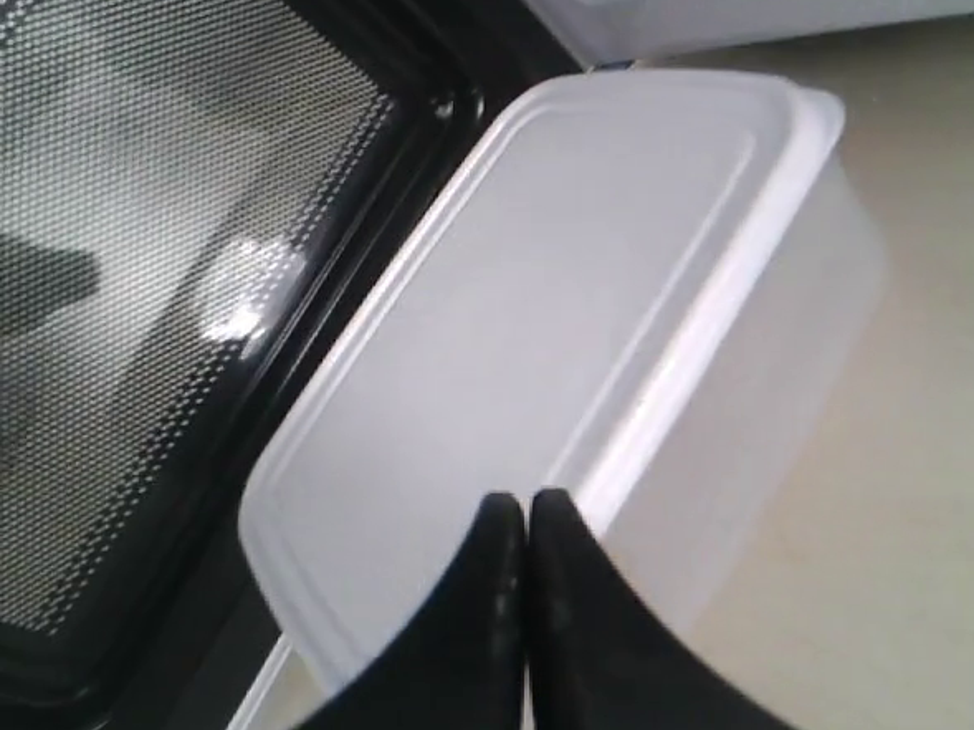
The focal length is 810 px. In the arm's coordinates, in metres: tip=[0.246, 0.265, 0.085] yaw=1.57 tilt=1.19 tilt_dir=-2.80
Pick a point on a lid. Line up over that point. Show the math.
Lid: at (541, 328)
Where the gripper would land: (814, 713)
Gap right in the picture ≈ -0.026 m
Gap up in the picture ≈ 0.083 m
Picture right, in the arm's axes = (cos(yaw), sin(yaw)) = (cos(1.57), sin(1.57)) = (0.001, 1.000)
Picture up, in the arm's axes = (-sin(yaw), cos(yaw)) = (-1.000, 0.001)
Move = gap right × picture right + gap up × picture up = -0.026 × (0.001, 1.000) + 0.083 × (-1.000, 0.001) = (-0.083, -0.026) m
Goal = tip + move = (0.246, 0.265) + (-0.083, -0.026) = (0.163, 0.239) m
Length of the move = √((-0.083)² + (-0.026)²) = 0.087 m
Lined up before moving (within 0.02 m)? 0.087 ≥ 0.02, so no
